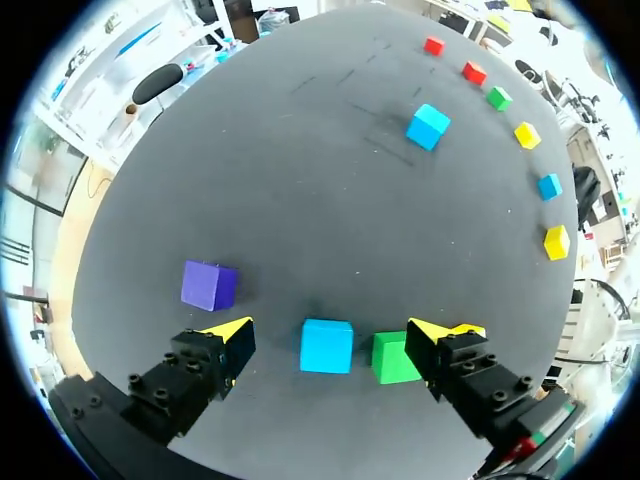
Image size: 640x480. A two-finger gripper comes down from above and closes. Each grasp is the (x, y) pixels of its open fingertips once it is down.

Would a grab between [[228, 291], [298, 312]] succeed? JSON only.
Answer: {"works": false, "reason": "finger_hits_object"}

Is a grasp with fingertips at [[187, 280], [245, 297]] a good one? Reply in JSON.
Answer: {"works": true}

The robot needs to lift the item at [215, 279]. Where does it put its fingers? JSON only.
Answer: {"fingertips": [[180, 281], [259, 285]]}

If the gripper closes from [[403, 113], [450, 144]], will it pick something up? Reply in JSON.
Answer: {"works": true}

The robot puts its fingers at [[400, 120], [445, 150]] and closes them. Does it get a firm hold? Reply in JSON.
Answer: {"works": true}

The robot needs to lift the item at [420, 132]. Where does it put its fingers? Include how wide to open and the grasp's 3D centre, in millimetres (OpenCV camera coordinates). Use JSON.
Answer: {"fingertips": [[402, 118], [446, 147]], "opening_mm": 53, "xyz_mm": [96, -113, 174]}

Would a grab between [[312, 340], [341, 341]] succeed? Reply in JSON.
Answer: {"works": false, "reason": "too_narrow"}

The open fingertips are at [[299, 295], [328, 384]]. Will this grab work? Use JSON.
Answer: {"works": true}

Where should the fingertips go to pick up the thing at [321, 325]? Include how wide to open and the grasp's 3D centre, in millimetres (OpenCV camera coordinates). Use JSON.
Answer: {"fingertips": [[289, 339], [363, 340]], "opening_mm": 52, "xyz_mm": [-2, 67, 137]}

